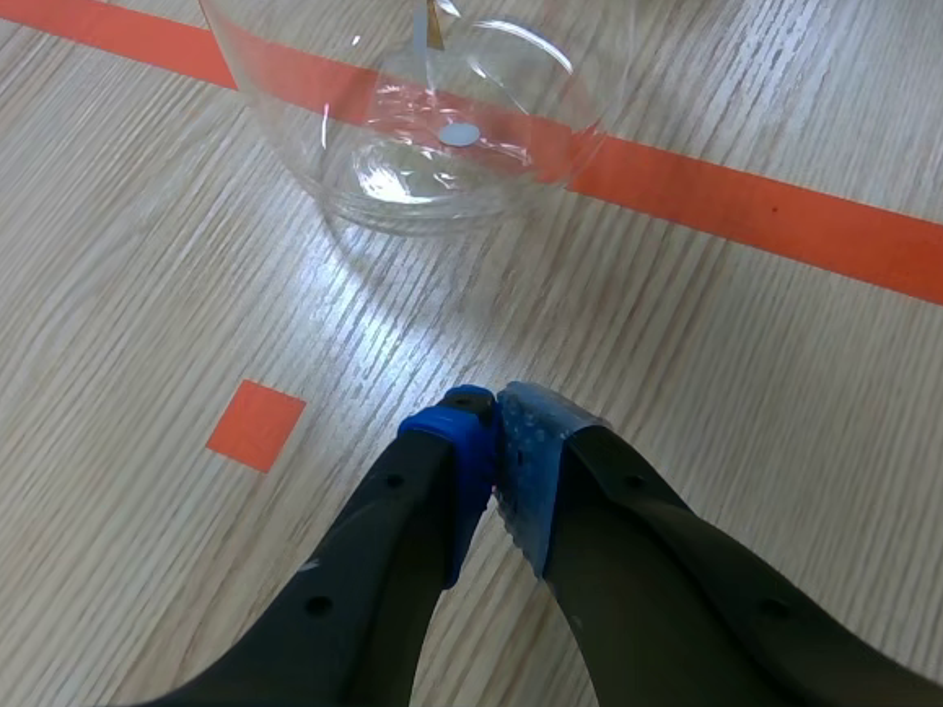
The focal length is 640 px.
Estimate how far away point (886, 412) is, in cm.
12.9
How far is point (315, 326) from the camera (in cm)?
16.6
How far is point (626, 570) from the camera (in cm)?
8.3
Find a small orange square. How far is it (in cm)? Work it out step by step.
Position in the image: (256, 424)
Opposite edges: (238, 461), (272, 391)
Span in pixels = √((272 − 238)² + (461 − 391)²) = 78 px
Physical span ≈ 1.9 cm
Depth = focal length × physical span ÷ span in pixels = 640 × 1.9 ÷ 78 = 15.6 cm
